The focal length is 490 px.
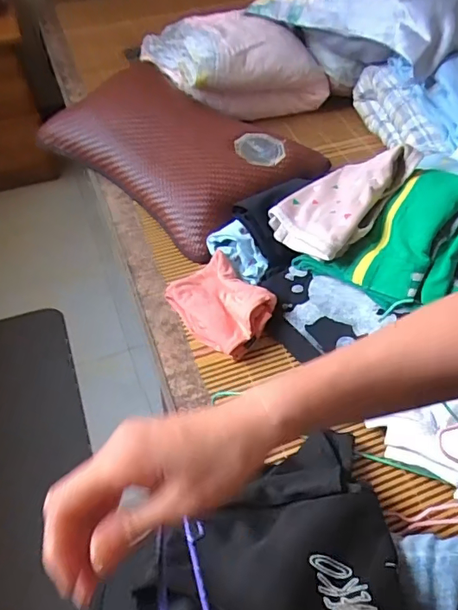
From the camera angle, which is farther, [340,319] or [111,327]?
[111,327]

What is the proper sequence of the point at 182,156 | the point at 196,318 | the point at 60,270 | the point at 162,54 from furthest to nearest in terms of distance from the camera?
1. the point at 60,270
2. the point at 162,54
3. the point at 182,156
4. the point at 196,318

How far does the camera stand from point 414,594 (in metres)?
0.402

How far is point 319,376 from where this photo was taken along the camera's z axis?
0.977 ft

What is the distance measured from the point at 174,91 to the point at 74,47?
44.2cm

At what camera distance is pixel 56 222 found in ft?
4.809

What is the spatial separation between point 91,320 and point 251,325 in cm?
75.5

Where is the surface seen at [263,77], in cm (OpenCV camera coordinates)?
(6.9, -45.0, 96.7)

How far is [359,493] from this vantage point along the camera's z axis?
474 mm

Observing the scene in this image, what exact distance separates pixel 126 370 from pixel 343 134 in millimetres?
762

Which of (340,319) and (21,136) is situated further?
(21,136)

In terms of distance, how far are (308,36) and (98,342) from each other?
848mm

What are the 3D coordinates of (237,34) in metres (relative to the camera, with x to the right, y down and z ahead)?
(0.016, -0.522, 0.944)

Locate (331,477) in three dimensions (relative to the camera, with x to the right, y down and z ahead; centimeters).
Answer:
(10.5, 17.7, 50.4)

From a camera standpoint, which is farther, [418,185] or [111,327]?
[111,327]

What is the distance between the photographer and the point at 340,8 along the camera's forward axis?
904 mm

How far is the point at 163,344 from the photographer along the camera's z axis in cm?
65.3

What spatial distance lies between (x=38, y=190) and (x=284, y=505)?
1306mm

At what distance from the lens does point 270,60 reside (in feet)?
3.062

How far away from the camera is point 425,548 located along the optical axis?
440 millimetres

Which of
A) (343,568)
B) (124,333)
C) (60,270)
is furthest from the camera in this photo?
(60,270)

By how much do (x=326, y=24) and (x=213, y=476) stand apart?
92.8 cm

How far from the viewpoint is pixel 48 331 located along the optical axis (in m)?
1.265
